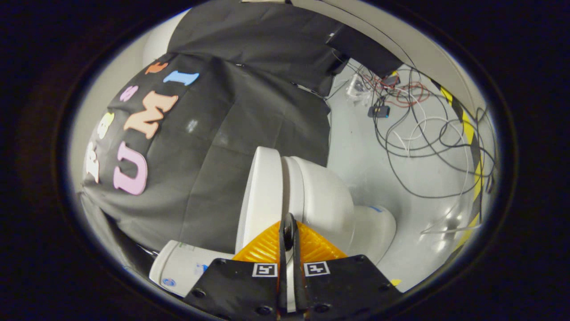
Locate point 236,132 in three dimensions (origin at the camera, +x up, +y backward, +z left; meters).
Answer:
(0.211, -0.741, 0.285)

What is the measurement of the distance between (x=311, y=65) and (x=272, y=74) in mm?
350

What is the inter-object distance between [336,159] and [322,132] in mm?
267

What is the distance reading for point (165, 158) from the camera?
55.6 centimetres

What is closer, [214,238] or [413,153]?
[413,153]

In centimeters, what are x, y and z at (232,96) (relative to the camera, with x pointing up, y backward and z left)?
(50.8, -78.4, 36.0)

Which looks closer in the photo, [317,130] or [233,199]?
[233,199]

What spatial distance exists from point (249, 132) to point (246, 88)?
15.96 inches

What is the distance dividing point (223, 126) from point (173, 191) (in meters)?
0.477

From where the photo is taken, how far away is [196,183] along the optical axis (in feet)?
1.979

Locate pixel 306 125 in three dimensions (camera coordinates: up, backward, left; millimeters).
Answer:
(297, -889, -114)

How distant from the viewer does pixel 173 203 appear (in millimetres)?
531

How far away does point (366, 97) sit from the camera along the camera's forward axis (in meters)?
0.581

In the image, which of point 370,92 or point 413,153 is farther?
point 370,92

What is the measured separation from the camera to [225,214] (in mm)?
618

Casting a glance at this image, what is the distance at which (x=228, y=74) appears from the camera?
80.7 centimetres

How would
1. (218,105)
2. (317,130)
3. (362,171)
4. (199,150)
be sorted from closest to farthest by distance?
(362,171) < (199,150) < (218,105) < (317,130)

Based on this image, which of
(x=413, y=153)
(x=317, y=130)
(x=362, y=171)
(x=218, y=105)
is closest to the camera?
(x=413, y=153)

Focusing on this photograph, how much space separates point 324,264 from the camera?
0.063 metres

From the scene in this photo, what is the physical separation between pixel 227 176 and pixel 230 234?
0.328m

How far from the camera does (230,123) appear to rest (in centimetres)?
74.2

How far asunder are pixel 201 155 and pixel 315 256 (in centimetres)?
73.9

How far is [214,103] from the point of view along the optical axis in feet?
2.376
